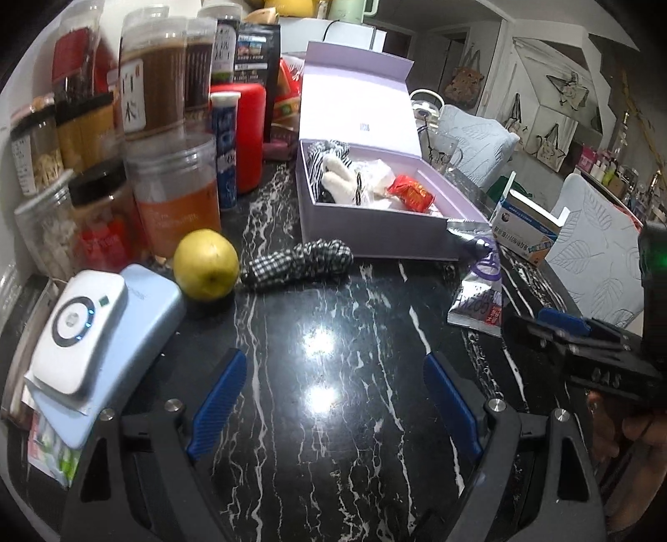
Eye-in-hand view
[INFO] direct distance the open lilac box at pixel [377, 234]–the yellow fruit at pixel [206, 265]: 6.3 inches
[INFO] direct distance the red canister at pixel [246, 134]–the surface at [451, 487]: 15.8 inches
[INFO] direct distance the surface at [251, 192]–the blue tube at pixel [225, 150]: 3.8 inches
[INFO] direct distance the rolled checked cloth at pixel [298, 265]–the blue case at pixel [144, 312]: 5.1 inches
